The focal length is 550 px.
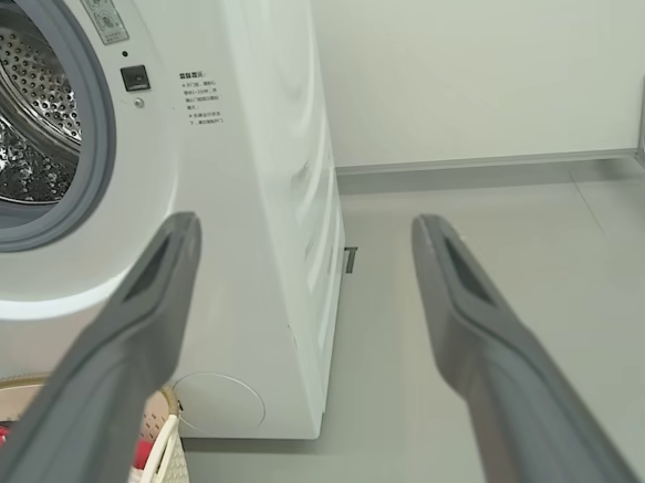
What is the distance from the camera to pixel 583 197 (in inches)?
39.58

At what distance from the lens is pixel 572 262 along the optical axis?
2.820 ft

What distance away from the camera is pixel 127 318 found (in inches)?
2.88

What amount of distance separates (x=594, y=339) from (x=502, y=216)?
1.031ft

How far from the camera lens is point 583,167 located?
1.090 metres

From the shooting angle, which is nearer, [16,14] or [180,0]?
[180,0]

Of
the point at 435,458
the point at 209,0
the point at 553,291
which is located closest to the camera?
the point at 209,0

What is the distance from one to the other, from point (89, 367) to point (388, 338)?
0.721 metres

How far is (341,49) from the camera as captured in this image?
36.67 inches

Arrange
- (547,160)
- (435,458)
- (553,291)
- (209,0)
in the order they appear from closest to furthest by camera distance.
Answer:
(209,0), (435,458), (553,291), (547,160)

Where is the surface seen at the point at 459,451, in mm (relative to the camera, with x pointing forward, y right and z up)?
(615, 144, -221)

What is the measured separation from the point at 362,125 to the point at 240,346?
0.594 metres

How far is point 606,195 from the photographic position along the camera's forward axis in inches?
39.43

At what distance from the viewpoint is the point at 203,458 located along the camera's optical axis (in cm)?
63.6

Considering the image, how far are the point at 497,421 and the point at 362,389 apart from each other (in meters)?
0.644

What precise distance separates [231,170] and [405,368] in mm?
402

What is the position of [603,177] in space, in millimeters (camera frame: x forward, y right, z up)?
(1053, 529, 123)

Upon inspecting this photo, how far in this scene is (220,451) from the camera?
0.640 meters

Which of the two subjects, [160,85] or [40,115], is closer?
[160,85]

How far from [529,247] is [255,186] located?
0.608 metres

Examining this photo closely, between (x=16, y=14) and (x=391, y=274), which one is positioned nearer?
(x=16, y=14)

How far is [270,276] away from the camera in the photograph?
1.604 ft

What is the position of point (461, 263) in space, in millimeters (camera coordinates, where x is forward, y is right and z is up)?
(94, 23, -4)
